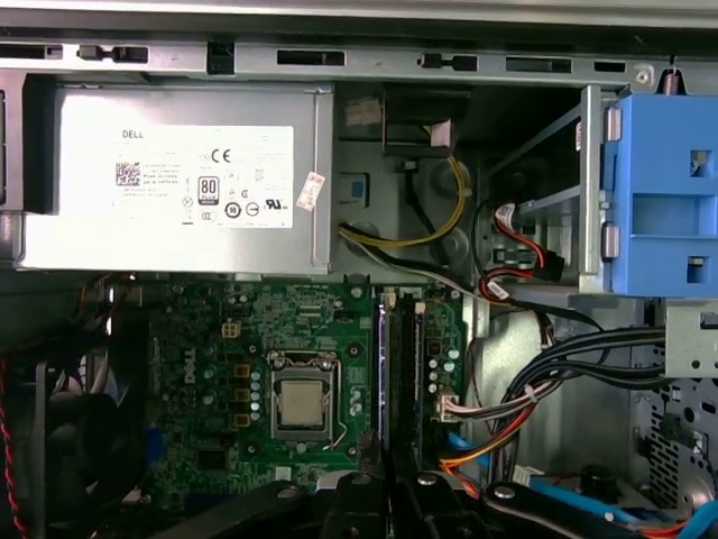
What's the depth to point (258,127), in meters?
0.185 m

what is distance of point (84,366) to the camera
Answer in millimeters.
229 mm

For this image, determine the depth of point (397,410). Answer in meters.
0.320 m

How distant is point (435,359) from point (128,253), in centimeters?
22.0 cm

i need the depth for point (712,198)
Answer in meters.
0.175 m

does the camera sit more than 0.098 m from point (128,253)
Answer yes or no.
Yes

